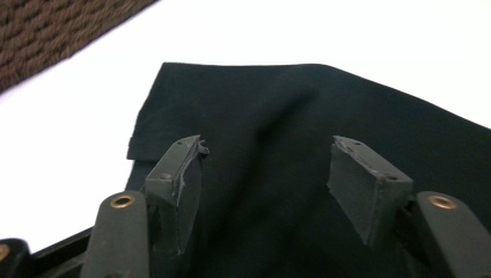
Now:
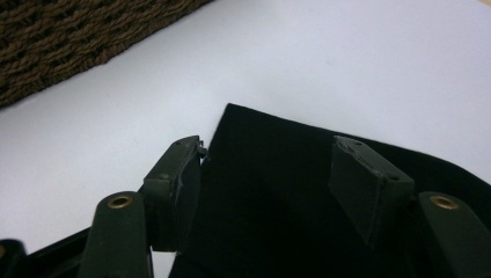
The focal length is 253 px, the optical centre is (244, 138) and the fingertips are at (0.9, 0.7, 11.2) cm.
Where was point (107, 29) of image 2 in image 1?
[67, 28]
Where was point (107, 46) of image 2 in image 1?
[69, 42]
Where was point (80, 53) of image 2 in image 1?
[47, 48]
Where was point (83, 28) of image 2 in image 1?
[48, 27]
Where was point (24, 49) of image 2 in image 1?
[1, 45]
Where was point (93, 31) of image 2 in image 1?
[56, 30]
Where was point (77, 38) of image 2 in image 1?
[43, 36]
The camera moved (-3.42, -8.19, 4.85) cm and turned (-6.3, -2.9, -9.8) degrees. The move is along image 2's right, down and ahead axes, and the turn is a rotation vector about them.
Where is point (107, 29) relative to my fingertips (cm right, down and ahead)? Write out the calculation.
Same point in image 1: (67, 28)
Lens distortion: small
With the camera's turn undone = (67, 28) rotated by (6.3, 2.9, 9.8) degrees = (99, -32)
Parallax in y = -32 - 29 = -61 px
Pixels from centre = -32 - 138 = -170 px
Depth = (focal length * move down - pixels from centre * move ahead) / parallax = (253 * (-8.19) - (-170) * 4.85) / (-61) = (-2072.07 - (-824.5)) / (-61) = -1247.57 / (-61) = 20.5 cm
Right of the camera ~ -11.3 cm
Down from the camera ~ -8.9 cm
Offset = (right, down, depth) - fingertips = (-11.3, -8.9, 20.5) - (0.9, 0.7, 11.2) = (-12.2, -9.6, 9.3) cm
Between the fingers? no
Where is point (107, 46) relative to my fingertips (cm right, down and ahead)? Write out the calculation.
Same point in image 1: (69, 42)
Lens distortion: small
With the camera's turn undone = (69, 42) rotated by (6.3, 2.9, 9.8) degrees = (100, -16)
Parallax in y = -16 - 46 = -62 px
Pixels from centre = -16 - 138 = -154 px
Depth = (focal length * move down - pixels from centre * move ahead) / parallax = (253 * (-8.19) - (-154) * 4.85) / (-62) = (-2072.07 - (-746.9)) / (-62) = -1325.17 / (-62) = 21.4 cm
Right of the camera ~ -11.8 cm
Down from the camera ~ -7.8 cm
Offset = (right, down, depth) - fingertips = (-11.8, -7.8, 21.4) - (0.9, 0.7, 11.2) = (-12.7, -8.5, 10.2) cm
Between the fingers? no
